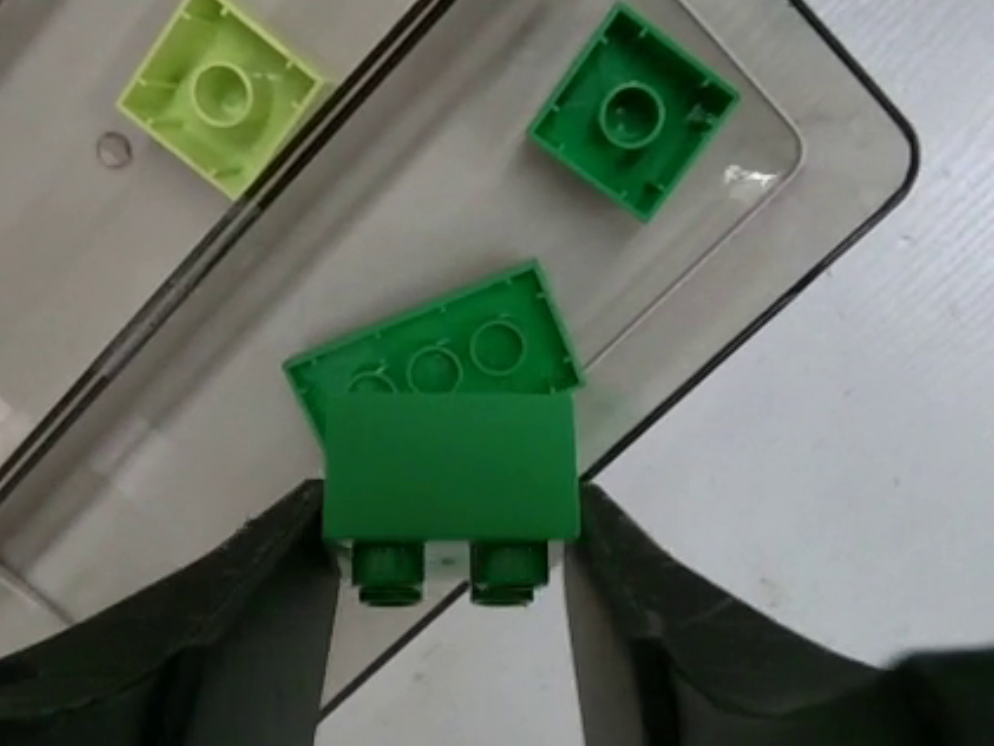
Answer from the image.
Query: Name the object, the lime brick located at 223,86 or the dark green lego located at 447,470, that is farther from the gripper's fingertips.
Result: the lime brick
Query: From the camera's view, to reach the lime brick located at 223,86, which way must the green three-stud brick located at 437,348 travel horizontally?
Result: left
Query: Tell me whether the green three-stud brick located at 437,348 has to head closer to the camera or farther from the camera to reach the dark green lego located at 447,470.
Result: closer
Query: Judging by the image, which way, down or up, should the lime brick located at 223,86 go to reach the green three-stud brick located at 437,348?
Result: down
